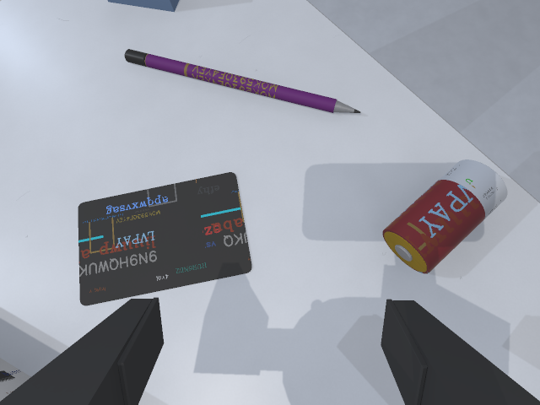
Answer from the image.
- Quick one: depth of the pen seen at (239, 82) (m)? Reply in plain English.
- I'd say 0.196 m.
- Give me the depth of the card seen at (161, 239). Report lengths in m. Reply in plain English.
- The camera is 0.178 m from the card seen at (161, 239).
- Which one's further back, the battery seen at (445, 214) or pixel (137, 12)? Reply in plain English.
- Pixel (137, 12) is more distant.
- By how much does the camera's distance to pixel (27, 55) exceed its distance to pixel (122, 191) (m)? Reply in plain English.
- Estimated 0.032 m.
- How far does the card seen at (161, 239) sit from the battery seen at (445, 214) (m)? Reply in plain English.
- About 0.133 m, straight-line.
